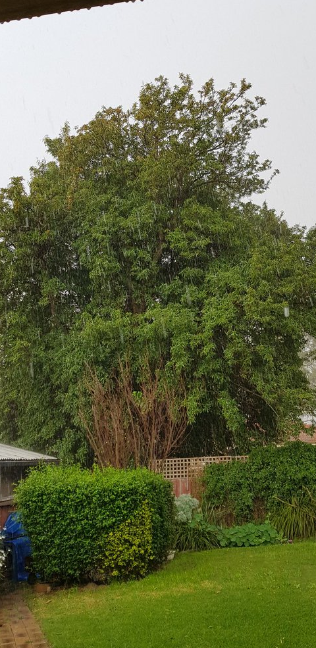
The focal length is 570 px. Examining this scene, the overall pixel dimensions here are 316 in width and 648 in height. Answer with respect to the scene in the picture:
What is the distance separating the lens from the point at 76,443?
1726 centimetres

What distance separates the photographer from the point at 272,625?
548cm

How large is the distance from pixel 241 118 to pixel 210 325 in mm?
7630

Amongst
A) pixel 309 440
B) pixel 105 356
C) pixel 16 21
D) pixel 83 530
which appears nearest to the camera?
pixel 16 21

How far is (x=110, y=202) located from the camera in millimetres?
17491

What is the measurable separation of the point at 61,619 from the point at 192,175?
1432 cm

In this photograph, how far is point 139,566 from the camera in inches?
316

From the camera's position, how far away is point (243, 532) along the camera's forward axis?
413 inches

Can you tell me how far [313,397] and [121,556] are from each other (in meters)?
8.25

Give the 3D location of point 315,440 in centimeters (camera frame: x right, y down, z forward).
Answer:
(991, 732, 3566)

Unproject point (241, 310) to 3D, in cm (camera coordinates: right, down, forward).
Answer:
(221, -37, 1501)

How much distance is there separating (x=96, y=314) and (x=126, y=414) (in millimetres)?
6140

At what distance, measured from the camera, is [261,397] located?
15.7 meters

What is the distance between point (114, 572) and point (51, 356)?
9659mm

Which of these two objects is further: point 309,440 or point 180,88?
point 309,440

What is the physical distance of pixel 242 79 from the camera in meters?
17.9

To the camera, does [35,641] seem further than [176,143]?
No

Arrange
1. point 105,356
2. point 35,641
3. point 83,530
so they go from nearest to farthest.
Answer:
point 35,641, point 83,530, point 105,356

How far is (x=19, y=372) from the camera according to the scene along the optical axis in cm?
1820

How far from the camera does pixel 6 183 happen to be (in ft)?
59.5

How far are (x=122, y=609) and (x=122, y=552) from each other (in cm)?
139

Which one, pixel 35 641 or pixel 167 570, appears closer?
pixel 35 641

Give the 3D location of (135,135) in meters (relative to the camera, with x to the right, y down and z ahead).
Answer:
(-0.74, -6.16, 18.76)
